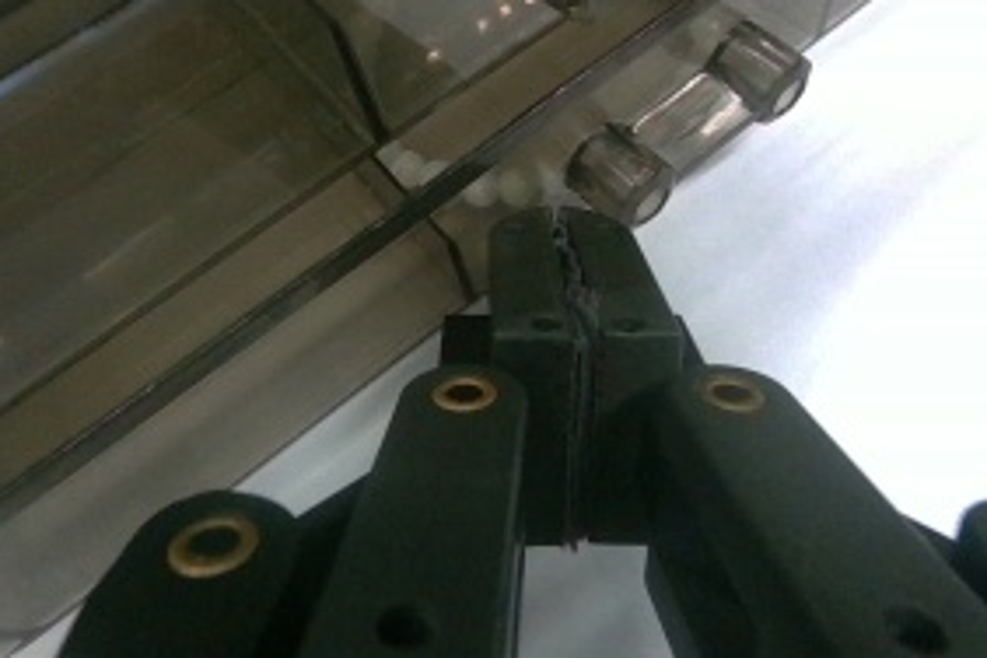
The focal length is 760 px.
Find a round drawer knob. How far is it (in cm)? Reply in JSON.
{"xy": [617, 180], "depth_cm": 8.9}
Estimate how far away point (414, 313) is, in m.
0.095
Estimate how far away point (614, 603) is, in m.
0.090
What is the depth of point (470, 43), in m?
0.082
